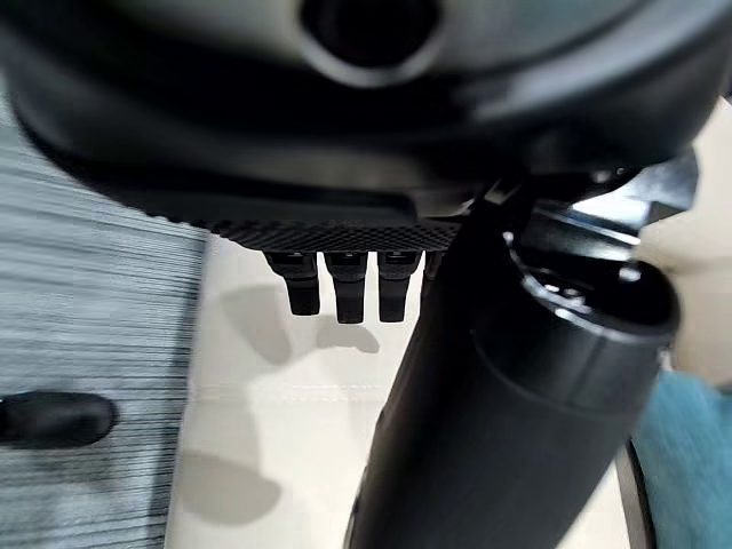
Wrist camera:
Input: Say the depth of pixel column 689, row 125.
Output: 57 millimetres
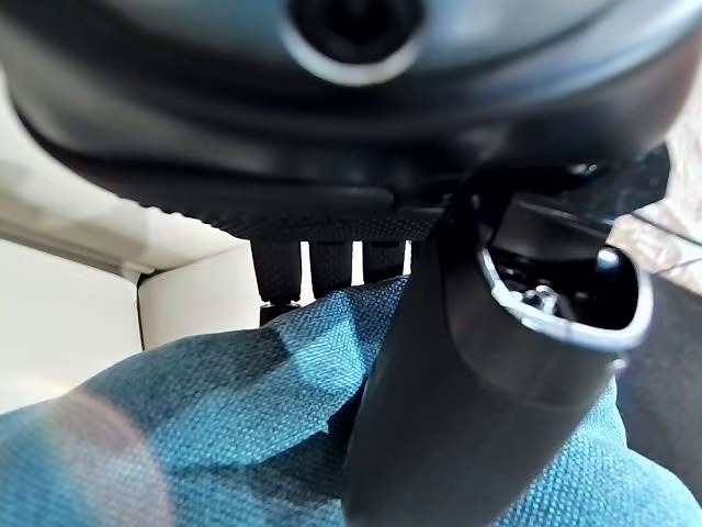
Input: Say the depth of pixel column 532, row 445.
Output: 71 millimetres
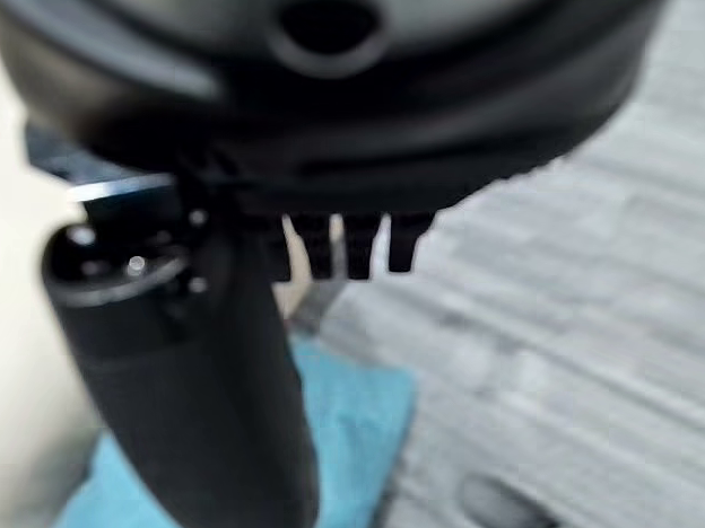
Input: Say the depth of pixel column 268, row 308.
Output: 77 millimetres
